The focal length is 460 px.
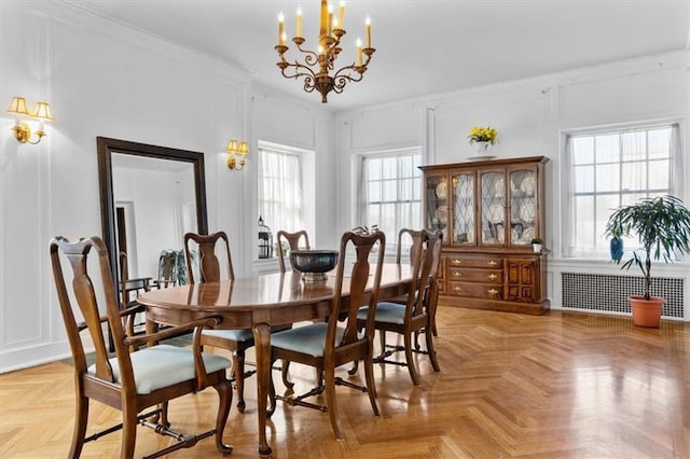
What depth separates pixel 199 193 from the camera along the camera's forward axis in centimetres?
498

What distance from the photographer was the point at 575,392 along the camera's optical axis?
118 inches

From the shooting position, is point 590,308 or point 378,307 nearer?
point 378,307

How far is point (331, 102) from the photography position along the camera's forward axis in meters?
7.02

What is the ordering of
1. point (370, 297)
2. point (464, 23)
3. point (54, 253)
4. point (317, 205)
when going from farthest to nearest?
point (317, 205), point (464, 23), point (370, 297), point (54, 253)

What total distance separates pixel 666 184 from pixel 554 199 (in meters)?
1.17

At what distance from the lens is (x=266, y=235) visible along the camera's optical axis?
6.38 metres

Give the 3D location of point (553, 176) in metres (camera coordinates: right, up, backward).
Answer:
(2.62, 0.67, -5.83)

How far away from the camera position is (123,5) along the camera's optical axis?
12.8 feet

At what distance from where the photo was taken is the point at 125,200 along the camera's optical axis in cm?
428

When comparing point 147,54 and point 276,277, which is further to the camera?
point 147,54

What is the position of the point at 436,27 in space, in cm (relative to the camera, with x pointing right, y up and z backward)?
(85, 189, -433)

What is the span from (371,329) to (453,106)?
4.64 meters

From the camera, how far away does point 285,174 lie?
22.6 ft

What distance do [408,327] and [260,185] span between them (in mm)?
3834

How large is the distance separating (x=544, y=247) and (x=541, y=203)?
0.56 m

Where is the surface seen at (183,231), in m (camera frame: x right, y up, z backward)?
(-1.66, -0.02, -4.77)

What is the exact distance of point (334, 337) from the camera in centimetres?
244

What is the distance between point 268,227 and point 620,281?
14.7 feet

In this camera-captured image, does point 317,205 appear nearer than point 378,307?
No

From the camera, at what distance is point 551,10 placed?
157 inches

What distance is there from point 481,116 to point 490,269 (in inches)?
82.7

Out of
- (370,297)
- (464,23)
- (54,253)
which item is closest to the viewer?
(54,253)
